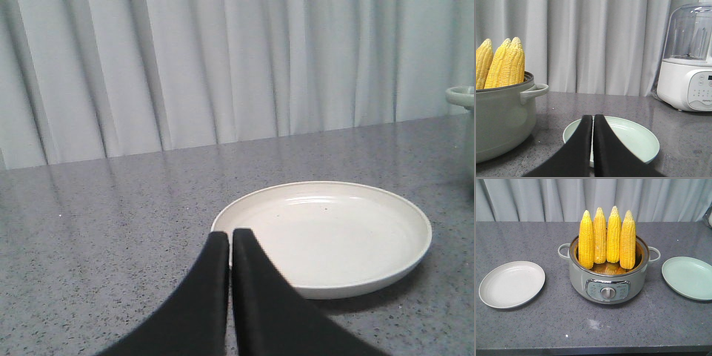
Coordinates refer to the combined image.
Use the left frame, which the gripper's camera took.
Quick one: fingertip distance to the empty white plate at (326,237)?
Answer: The fingertips are 26.0 centimetres from the empty white plate at (326,237).
